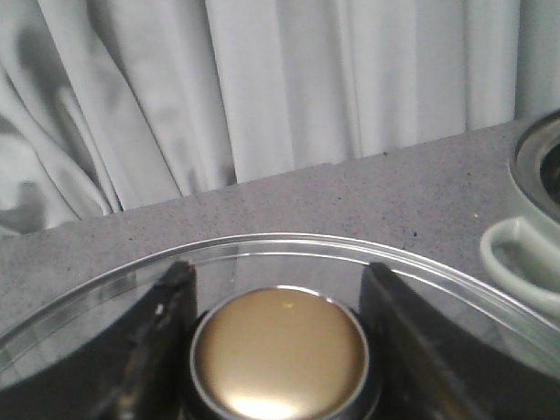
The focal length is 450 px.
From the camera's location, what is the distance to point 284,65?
21.05 inches

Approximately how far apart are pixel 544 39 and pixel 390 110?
0.808ft

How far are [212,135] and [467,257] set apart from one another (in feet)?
1.096

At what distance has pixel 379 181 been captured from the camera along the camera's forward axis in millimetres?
556

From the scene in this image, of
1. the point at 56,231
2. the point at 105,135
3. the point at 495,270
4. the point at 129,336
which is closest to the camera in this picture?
the point at 129,336

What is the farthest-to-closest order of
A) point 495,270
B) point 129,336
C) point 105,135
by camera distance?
point 105,135
point 495,270
point 129,336

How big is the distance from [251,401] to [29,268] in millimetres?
515

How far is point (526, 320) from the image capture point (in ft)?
0.561

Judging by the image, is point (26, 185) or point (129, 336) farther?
point (26, 185)

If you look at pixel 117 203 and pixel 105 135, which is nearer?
pixel 105 135

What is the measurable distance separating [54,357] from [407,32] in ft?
1.682

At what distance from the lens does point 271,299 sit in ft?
0.327

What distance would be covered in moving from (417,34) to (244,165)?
270 millimetres

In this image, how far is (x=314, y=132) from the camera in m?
0.597

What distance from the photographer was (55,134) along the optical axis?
0.550 meters

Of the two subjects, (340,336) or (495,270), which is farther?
(495,270)

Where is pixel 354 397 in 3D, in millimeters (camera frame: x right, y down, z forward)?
(13, 33, 81)

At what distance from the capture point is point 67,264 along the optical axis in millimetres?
507

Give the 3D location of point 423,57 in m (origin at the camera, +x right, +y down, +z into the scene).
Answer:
(0.178, -0.190, 0.558)

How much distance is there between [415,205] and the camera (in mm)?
495

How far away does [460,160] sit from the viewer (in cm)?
56.8

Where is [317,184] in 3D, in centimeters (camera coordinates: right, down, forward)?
(4.8, -3.3, 57.8)

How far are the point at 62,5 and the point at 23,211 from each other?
26.1cm
